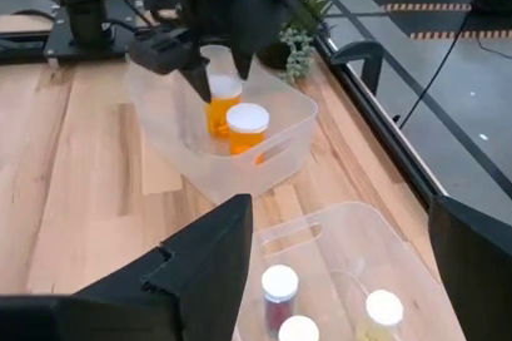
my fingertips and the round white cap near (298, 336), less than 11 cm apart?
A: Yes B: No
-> B
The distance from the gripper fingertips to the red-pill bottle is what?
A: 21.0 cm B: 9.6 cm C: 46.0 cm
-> A
